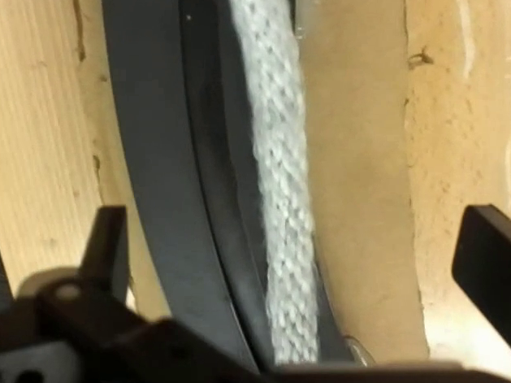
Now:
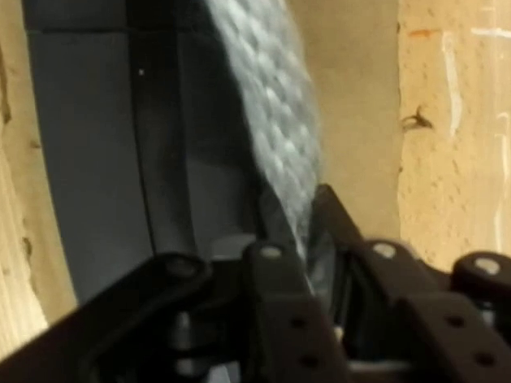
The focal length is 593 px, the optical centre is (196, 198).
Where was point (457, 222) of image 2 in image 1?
[470, 157]
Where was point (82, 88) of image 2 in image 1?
[142, 29]
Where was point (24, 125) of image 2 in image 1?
[96, 62]
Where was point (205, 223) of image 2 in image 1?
[238, 140]
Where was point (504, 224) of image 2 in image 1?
out of view
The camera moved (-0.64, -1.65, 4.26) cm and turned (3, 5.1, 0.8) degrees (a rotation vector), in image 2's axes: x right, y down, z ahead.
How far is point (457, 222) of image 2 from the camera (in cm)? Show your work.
Same point in image 1: (470, 157)
Lens distortion: small
Corrected for the turn = (470, 157) rotated by (-3, -5.1, -0.8) degrees = (407, 186)
Parallax in x = 407 - 457 = -50 px
Pixels from centre = 407 - 196 = 211 px
Depth = (focal length · move right - pixels from centre · move ahead) / parallax = (593 · (-0.64) - 211 · 4.26) / (-50) = (-379.52 - 898.86) / (-50) = -1278.38 / (-50) = 25.6 cm
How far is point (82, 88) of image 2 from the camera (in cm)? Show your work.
Same point in image 1: (142, 29)
Lens distortion: small
Corrected for the turn = (142, 29) rotated by (-3, -5.1, -0.8) degrees = (87, 61)
Parallax in y = 61 - 88 = -27 px
Pixels from centre = 61 - 198 = -137 px
Depth = (focal length · move down - pixels from centre · move ahead) / parallax = (593 · (-1.65) - (-137) · 4.26) / (-27) = (-978.45 - (-583.62)) / (-27) = -394.83 / (-27) = 14.6 cm
